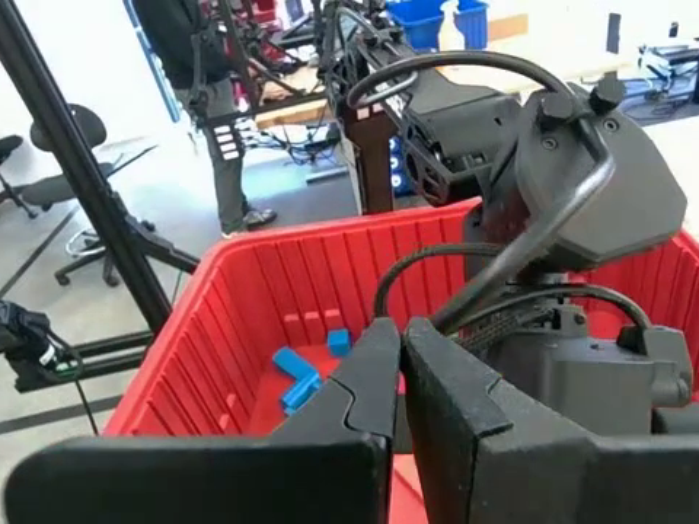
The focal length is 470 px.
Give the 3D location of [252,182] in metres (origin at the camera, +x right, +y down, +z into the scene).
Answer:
(-0.705, -0.581, 3.474)

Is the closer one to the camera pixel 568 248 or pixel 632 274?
pixel 568 248

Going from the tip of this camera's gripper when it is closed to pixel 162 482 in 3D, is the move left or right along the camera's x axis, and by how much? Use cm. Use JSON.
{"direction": "left", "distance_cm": 2.8}

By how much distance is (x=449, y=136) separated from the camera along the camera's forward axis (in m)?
0.275

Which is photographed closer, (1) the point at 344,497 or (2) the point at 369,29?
(1) the point at 344,497

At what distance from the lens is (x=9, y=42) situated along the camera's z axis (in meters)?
0.528

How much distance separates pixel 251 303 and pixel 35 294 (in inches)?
111.52

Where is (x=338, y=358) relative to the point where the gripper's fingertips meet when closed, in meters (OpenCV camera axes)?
(-0.027, 0.104, 0.486)

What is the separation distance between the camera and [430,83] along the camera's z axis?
0.334 metres

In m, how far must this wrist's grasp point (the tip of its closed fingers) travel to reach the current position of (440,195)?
0.187

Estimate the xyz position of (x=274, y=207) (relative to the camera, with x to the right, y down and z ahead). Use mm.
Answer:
(-478, -350, 3045)

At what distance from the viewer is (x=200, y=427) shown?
452mm

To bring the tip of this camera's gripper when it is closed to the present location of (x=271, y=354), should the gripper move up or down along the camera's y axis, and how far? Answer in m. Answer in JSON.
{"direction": "down", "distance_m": 0.100}

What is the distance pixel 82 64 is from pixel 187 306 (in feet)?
13.100

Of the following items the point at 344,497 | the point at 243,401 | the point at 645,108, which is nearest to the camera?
the point at 344,497

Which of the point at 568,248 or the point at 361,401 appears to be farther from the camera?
the point at 568,248

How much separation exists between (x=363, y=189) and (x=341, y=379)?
53.6 centimetres

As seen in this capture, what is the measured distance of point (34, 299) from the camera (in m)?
2.790

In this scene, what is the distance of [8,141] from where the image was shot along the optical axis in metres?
3.653

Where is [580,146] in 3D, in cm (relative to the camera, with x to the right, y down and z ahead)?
(9.6, -4.8, 19.2)

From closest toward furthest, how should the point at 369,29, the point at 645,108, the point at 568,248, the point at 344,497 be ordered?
the point at 344,497, the point at 568,248, the point at 369,29, the point at 645,108

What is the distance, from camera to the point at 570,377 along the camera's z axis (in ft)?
0.620

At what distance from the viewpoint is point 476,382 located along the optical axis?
0.239 feet

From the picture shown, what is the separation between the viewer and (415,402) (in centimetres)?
8.7

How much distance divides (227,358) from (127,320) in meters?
2.121

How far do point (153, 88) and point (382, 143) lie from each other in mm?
3897

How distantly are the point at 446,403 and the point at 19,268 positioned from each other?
3796 millimetres
